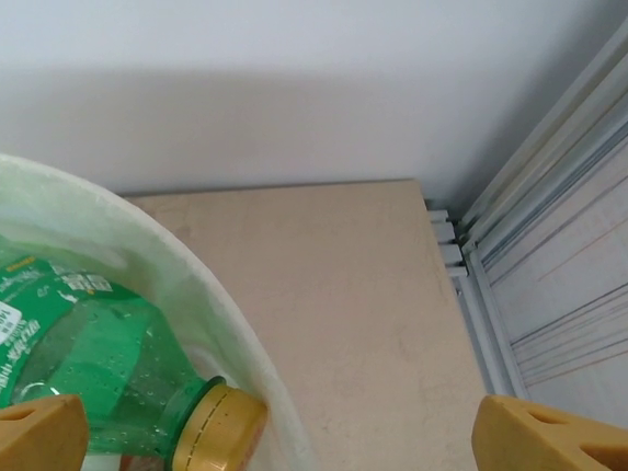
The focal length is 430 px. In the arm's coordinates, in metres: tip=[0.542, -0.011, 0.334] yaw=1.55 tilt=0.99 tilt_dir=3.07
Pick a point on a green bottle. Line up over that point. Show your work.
Green bottle: pixel (27, 325)
Where the gripper would land: (274, 430)
Error right in the picture ~ -0.070 m
Error up in the picture ~ 0.027 m
Picture right, in the arm's axes = (cos(yaw), sin(yaw)) = (cos(1.55), sin(1.55)) = (0.021, 1.000)
Picture up, in the arm's axes = (-sin(yaw), cos(yaw)) = (-1.000, 0.021)
Move = error right * picture right + error up * picture up = -0.070 * (0.021, 1.000) + 0.027 * (-1.000, 0.021) = (-0.028, -0.069) m
Target = tip + move = (0.542, -0.011) + (-0.028, -0.069) = (0.514, -0.080) m
Length of the move = sqrt((-0.028)**2 + (-0.069)**2) = 0.074 m
Already lined up (within 0.02 m)? 0.074 >= 0.02, so no
